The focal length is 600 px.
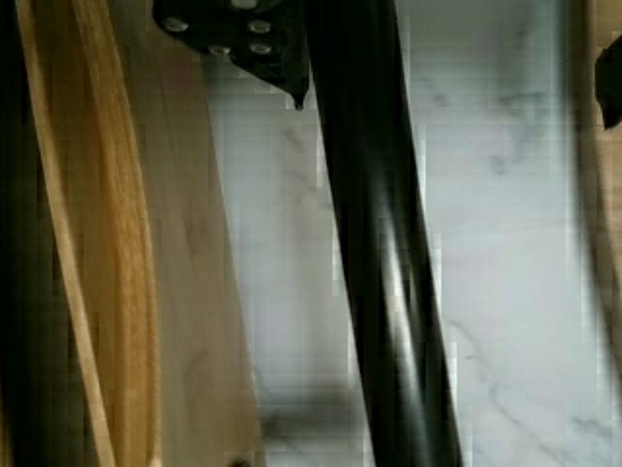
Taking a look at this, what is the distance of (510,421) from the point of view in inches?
9.04

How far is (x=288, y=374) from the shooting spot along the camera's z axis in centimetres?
23.5

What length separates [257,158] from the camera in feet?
0.75

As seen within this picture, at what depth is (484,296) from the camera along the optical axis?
227 millimetres

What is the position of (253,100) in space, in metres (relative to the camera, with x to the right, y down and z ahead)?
(-0.022, -0.051, 0.228)

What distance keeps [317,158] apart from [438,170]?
0.05 m

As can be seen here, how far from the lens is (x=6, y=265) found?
0.12m

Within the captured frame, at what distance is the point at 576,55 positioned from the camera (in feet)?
0.71

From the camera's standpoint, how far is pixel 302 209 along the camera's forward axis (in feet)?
0.76

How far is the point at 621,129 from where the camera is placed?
203 mm

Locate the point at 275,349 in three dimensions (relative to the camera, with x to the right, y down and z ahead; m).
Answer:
(-0.014, 0.045, 0.235)

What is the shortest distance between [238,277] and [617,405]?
0.503ft

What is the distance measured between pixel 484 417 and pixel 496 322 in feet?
0.12

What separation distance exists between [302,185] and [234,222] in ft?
0.10

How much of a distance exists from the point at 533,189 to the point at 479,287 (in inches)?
1.65

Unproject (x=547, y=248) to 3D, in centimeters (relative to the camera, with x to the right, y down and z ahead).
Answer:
(8.9, 0.6, 22.4)

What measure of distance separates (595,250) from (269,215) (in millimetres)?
122

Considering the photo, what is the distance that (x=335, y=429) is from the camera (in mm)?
235
